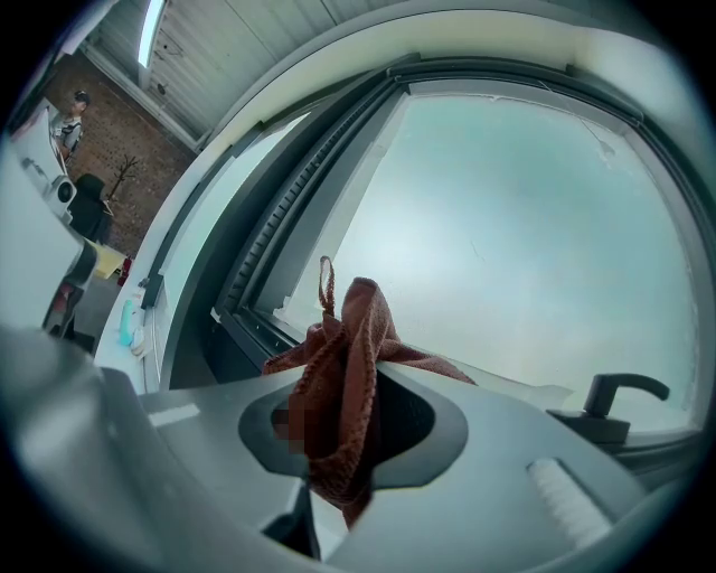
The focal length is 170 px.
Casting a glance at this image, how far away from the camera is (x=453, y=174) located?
21.7 cm

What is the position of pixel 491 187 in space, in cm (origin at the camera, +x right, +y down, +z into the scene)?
(19.1, -13.1, 18.4)

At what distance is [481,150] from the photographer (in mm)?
212

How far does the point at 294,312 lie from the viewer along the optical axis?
23.4 cm

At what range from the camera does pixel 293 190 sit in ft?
0.713

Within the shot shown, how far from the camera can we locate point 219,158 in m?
1.609

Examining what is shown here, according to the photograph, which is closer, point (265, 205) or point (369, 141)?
point (265, 205)

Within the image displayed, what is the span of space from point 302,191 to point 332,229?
7.4 centimetres

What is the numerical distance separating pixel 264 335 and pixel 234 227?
0.489ft

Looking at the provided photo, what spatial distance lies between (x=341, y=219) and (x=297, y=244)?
3.26 inches

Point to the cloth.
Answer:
(341, 376)

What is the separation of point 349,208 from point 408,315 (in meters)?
0.194

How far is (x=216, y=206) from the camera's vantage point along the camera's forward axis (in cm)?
79.4

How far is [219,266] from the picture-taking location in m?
0.187

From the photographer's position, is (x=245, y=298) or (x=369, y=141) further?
(x=369, y=141)

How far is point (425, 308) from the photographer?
0.556 feet

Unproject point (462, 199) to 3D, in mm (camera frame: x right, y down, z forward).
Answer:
(144, -109, 196)

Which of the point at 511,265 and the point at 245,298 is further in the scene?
the point at 245,298
